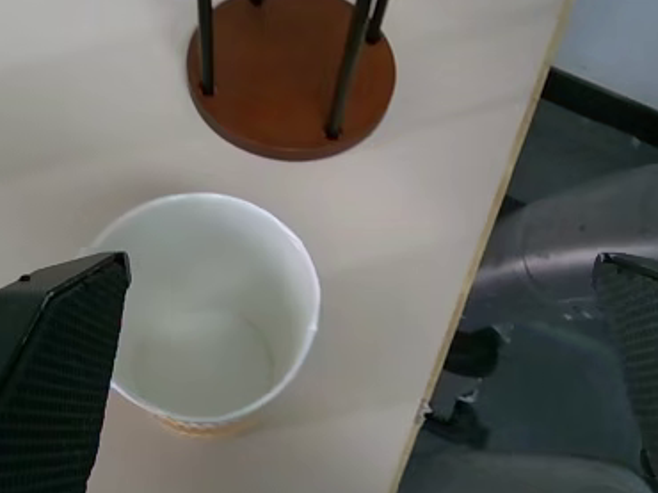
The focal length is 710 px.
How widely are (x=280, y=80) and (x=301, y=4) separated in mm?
51

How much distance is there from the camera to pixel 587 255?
1.785ft

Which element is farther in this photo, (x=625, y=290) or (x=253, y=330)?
(x=253, y=330)

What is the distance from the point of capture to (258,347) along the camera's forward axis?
29.1 cm

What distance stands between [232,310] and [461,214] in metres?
0.12

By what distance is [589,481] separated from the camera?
0.42 meters

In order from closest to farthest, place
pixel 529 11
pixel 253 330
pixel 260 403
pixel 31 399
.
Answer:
pixel 31 399, pixel 260 403, pixel 253 330, pixel 529 11

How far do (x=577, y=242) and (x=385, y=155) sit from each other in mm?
266

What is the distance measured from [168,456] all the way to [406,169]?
0.17m

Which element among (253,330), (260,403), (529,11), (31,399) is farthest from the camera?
(529,11)

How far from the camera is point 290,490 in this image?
27.6 centimetres

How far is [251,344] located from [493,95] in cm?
18.1

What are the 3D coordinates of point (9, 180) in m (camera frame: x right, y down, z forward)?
(-0.147, -0.030, 0.314)

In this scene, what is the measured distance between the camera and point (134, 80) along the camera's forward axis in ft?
1.12

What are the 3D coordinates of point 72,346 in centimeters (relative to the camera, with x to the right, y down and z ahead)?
(-3.0, 1.2, 8.0)

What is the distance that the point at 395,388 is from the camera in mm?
298

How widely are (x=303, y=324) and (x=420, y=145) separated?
154mm

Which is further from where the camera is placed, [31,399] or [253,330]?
[253,330]

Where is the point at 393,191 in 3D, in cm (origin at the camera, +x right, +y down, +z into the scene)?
(3.0, -2.6, 33.5)

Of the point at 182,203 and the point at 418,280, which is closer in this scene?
the point at 182,203

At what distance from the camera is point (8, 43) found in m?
0.34

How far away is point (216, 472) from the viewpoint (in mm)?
274

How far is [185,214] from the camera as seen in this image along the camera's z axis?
232 millimetres
